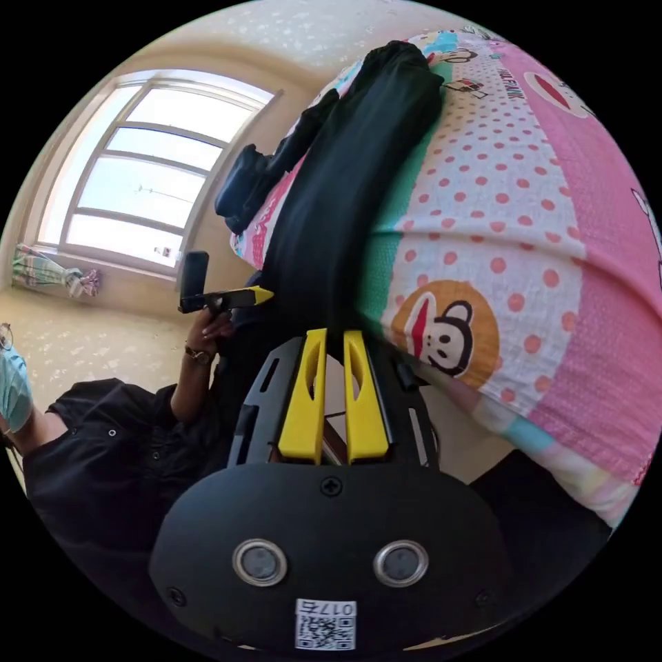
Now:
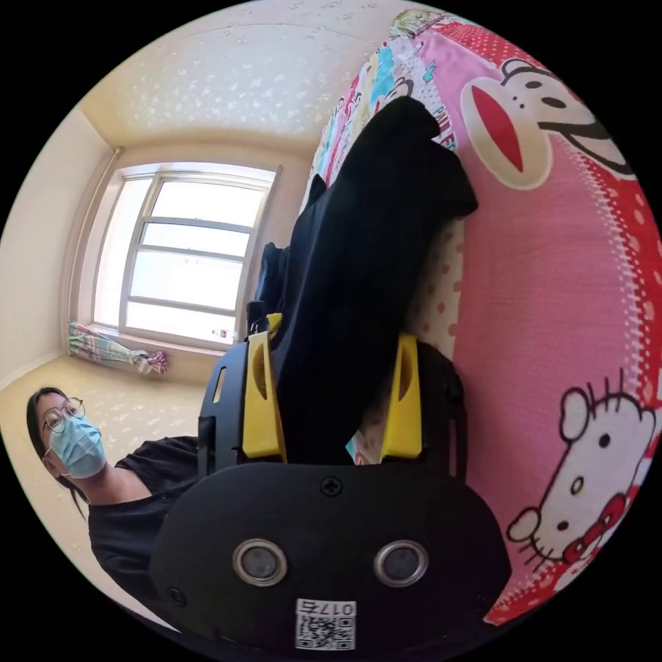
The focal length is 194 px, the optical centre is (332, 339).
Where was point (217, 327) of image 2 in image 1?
[161, 244]
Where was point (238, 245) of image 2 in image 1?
[207, 158]
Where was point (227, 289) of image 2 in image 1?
[182, 204]
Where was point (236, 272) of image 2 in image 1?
[196, 186]
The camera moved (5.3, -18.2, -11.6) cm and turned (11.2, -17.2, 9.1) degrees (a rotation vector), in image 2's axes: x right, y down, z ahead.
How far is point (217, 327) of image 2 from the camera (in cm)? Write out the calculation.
Match in image 1: (161, 244)
Lens distortion: too large to triangulate
Depth: about 171.2 cm
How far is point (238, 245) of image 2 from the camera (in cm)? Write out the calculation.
Match in image 1: (207, 158)
Lens distortion: too large to triangulate
Depth: about 164.6 cm
